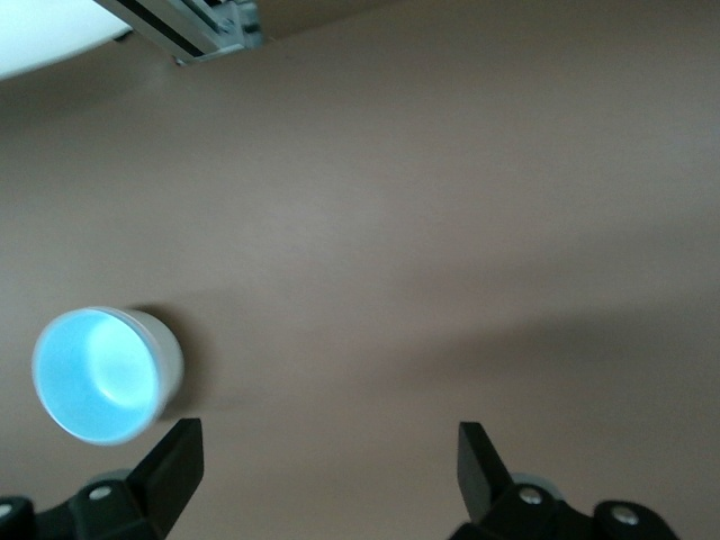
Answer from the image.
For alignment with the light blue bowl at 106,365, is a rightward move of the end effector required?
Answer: No
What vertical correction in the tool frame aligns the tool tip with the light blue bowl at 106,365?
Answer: Down 0.062 metres.
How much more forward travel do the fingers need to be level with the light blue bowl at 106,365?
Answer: Approximately 0.256 metres.
